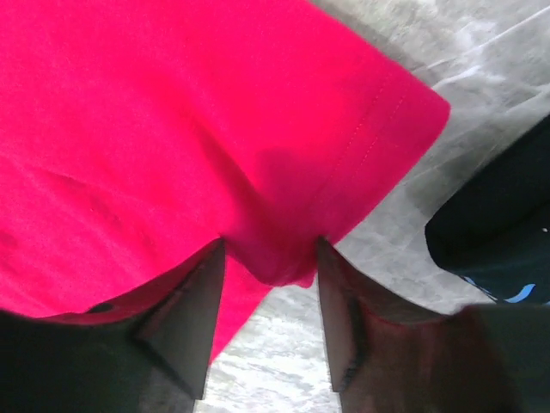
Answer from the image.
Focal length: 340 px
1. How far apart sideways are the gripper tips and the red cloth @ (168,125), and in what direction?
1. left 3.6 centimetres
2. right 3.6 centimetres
1.
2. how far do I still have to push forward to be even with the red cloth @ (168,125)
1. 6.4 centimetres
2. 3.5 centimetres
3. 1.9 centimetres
3.
